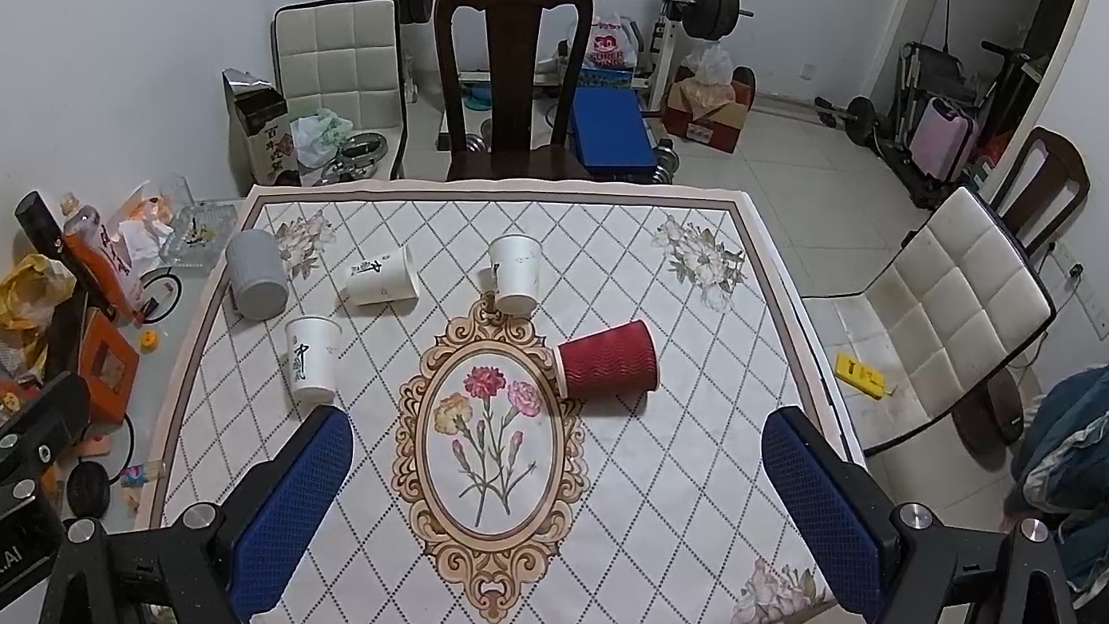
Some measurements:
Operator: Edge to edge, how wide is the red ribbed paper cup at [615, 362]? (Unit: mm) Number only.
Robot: 74
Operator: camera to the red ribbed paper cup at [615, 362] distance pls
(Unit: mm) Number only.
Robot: 532
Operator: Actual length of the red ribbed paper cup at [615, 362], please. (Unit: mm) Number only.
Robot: 111
